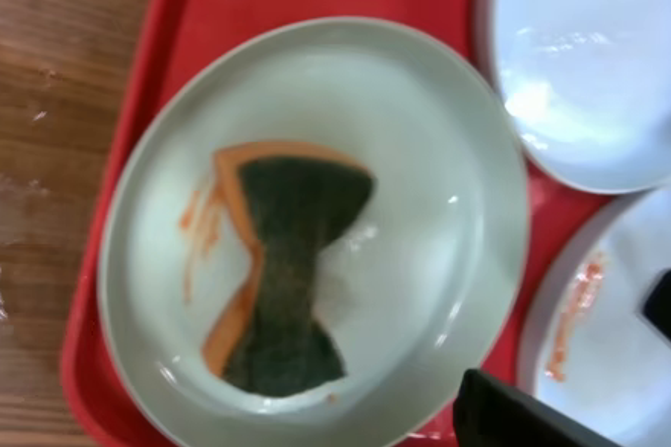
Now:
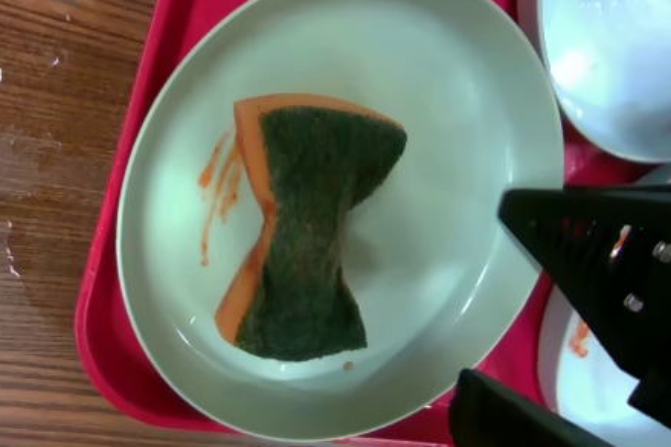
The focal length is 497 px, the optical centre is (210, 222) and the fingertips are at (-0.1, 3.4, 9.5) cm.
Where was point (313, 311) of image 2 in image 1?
[294, 348]
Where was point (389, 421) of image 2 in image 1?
out of view
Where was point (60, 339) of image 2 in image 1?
[47, 380]
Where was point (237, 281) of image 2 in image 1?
[224, 318]
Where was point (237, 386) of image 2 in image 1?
[222, 422]
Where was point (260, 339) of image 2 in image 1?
[246, 373]
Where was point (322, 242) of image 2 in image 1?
[301, 284]
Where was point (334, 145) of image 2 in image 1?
[307, 192]
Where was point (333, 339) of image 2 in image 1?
[314, 372]
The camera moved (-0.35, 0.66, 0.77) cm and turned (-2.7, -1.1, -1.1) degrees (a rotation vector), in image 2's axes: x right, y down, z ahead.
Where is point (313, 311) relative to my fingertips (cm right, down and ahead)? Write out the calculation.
Match in image 1: (294, 348)
Lens distortion: small
With the camera's turn undone = (294, 348) rotated by (2.7, 1.1, 1.1) degrees = (301, 325)
Disparity in y = 325 - 311 = 14 px
Pixels from centre = 325 - 222 = 103 px
Depth = (focal length * move down - pixels from centre * move ahead) / disparity = (497 * 0.66 - 103 * 0.77) / 14 = (328.02 - 79.31) / 14 = 248.71 / 14 = 17.8 cm
Right of the camera = (x - centre x) * depth / focal length = (313 - 210) * 17.8 / 497 = 3.7 cm
Down from the camera = (y - centre y) * depth / focal length = (311 - 222) * 17.8 / 497 = 3.2 cm
From the fingertips = (right, down, depth) - fingertips = (3.7, 3.2, 17.8) - (-0.1, 3.4, 9.5) = (3.8, -0.2, 8.3) cm
Is that point where the fingertips would close? no
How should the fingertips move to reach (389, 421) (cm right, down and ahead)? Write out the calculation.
Match in image 1: out of view, so can't triangulate
Estimated depth ~ 21.3 cm
Right of the camera = (x - centre x) * depth / focal length = (389 - 210) * 21.3 / 497 = 7.7 cm
Down from the camera = (y - centre y) * depth / focal length = (421 - 222) * 21.3 / 497 = 8.5 cm
From the fingertips = (right, down, depth) - fingertips = (7.7, 8.5, 21.3) - (-0.1, 3.4, 9.5) = (7.8, 5.1, 11.8) cm
Is that point where the fingertips would close? no
